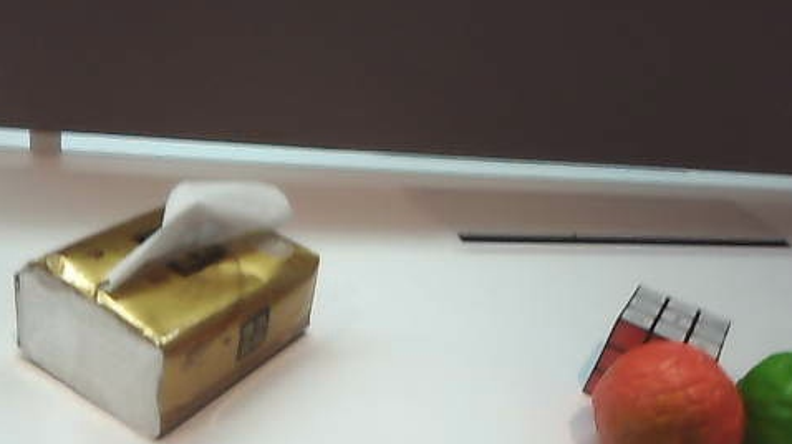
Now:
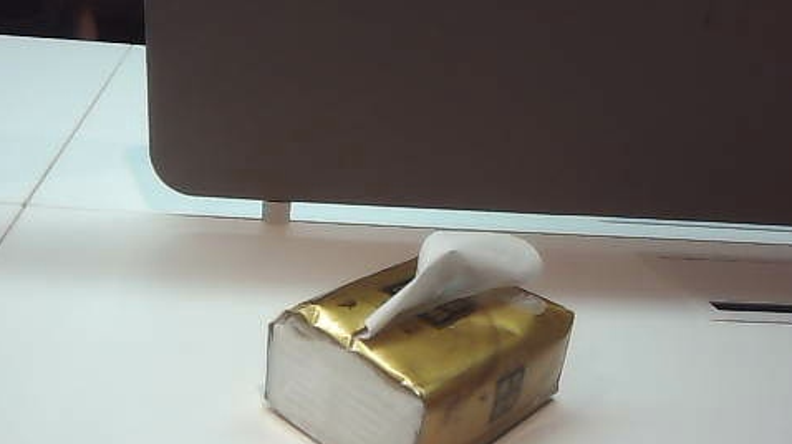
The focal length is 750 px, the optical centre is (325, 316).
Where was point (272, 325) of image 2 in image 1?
[18, 276]
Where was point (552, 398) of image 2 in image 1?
[304, 331]
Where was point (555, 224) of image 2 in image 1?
[331, 157]
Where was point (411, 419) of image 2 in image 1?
[153, 367]
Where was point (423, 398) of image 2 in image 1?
[162, 347]
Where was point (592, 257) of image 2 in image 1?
[360, 191]
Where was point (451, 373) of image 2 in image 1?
[192, 321]
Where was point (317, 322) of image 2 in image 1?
[62, 273]
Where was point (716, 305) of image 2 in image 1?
[462, 237]
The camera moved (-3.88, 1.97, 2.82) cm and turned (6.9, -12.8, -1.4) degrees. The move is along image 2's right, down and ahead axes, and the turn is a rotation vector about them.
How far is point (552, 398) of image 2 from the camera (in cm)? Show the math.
In image 1: (304, 331)
Lens distortion: small
With the camera's turn undone = (304, 331) rotated by (-6.9, 12.8, 1.4) degrees = (473, 425)
Shift in x = 473 - 552 = -79 px
Pixels from centre = 473 - 325 = 148 px
Depth = (focal length · move right - pixels from centre · move ahead) / shift = (750 · (-3.88) - 148 · 2.82) / (-79) = (-2910 - 417.36) / (-79) = -3327.36 / (-79) = 42.1 cm
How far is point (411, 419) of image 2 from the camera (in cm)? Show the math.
In image 1: (153, 367)
Lens distortion: small
With the camera's turn undone = (153, 367) rotated by (-6.9, 12.8, 1.4) degrees = (320, 455)
Shift in x = 320 - 411 = -91 px
Pixels from centre = 320 - 325 = -5 px
Depth = (focal length · move right - pixels from centre · move ahead) / shift = (750 · (-3.88) - (-5) · 2.82) / (-91) = (-2910 - (-14.1)) / (-91) = -2895.9 / (-91) = 31.8 cm
